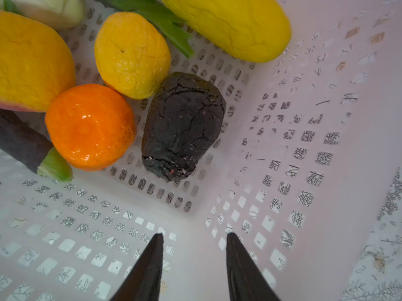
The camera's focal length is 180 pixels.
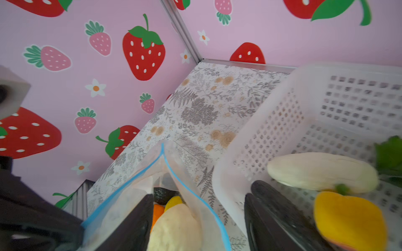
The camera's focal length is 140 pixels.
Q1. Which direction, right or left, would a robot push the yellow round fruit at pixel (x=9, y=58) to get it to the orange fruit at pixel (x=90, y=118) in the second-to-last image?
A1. Right

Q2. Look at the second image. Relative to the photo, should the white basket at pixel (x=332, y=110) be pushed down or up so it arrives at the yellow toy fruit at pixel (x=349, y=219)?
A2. Down

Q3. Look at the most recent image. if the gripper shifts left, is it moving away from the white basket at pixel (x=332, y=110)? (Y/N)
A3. Y

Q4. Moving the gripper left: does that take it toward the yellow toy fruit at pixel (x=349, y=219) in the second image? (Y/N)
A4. N

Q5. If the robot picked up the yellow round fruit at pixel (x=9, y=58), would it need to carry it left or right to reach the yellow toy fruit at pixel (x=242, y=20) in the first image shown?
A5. Right

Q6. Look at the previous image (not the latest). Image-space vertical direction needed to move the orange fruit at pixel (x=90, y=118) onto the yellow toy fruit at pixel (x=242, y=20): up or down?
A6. Up

